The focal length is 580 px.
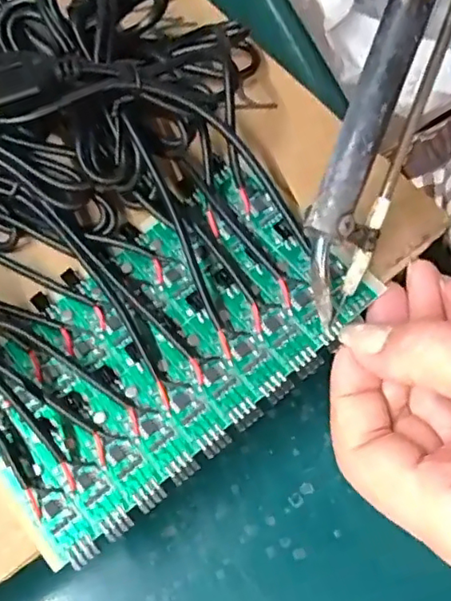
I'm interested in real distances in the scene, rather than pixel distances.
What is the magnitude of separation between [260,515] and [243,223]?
0.106 m

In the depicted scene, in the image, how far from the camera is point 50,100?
0.193m

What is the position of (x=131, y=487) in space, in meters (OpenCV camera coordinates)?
(-0.030, 0.060, 0.179)

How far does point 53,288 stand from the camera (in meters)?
0.209

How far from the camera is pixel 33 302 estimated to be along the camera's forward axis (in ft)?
0.691

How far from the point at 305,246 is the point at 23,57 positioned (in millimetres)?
104

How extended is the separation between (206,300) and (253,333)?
21 millimetres

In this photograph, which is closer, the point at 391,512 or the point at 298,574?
the point at 391,512

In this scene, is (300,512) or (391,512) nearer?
(391,512)

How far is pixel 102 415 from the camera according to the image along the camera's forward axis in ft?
0.622

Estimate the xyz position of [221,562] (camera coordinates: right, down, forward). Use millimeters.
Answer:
(-1, 95, 198)

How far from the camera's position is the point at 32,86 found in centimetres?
18.9

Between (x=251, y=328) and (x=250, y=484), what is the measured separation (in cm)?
6.0

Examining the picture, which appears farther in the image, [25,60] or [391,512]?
[25,60]

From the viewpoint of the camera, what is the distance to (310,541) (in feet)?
0.653

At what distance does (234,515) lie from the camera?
0.205 m

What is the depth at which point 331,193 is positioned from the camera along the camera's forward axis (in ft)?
0.591

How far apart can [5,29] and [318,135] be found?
0.117 metres

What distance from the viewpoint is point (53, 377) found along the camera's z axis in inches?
7.76

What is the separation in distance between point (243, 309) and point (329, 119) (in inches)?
3.40

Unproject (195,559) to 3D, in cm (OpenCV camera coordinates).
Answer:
(-1.1, 9.5, 20.0)
